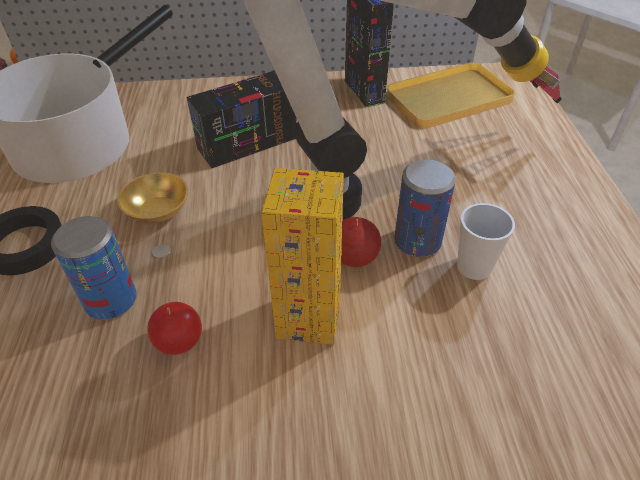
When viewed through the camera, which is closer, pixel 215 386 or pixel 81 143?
pixel 215 386

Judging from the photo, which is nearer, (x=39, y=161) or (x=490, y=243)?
(x=490, y=243)

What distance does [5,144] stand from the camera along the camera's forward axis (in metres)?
0.83

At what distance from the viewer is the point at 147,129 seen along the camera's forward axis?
0.97 meters

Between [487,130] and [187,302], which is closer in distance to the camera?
[187,302]

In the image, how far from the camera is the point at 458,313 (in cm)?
69.2

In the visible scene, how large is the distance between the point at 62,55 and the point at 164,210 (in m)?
0.35

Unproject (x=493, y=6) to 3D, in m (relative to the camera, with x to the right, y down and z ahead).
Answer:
(0.207, -0.278, 0.660)

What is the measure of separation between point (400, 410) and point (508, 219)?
27.2 cm

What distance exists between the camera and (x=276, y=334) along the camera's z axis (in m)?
0.66

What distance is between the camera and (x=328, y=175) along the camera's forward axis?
0.55 meters

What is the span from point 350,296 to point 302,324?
9.7 cm

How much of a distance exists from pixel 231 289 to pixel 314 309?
0.15m

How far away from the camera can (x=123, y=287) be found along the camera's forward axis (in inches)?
26.40

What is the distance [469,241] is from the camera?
68.0 centimetres

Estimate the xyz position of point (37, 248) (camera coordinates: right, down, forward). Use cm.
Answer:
(-37.8, 1.1, 74.2)

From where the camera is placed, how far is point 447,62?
1474mm
